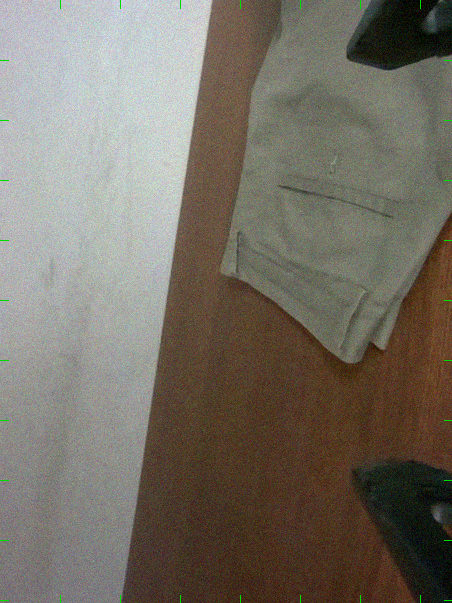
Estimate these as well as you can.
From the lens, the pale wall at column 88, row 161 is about 0.541 m away.
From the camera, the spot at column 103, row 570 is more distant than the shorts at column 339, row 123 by 0.289 m.
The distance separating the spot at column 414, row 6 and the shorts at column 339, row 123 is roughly 0.301 m.
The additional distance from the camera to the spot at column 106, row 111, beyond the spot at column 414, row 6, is 0.474 m.
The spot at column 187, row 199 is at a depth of 0.595 m.
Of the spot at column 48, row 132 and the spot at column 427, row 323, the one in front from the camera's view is the spot at column 427, row 323.
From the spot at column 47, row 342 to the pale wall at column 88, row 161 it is 0.250 m.
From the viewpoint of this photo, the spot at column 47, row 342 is 0.547 m away.
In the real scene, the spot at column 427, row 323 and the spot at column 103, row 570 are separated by 0.610 m, point to point.
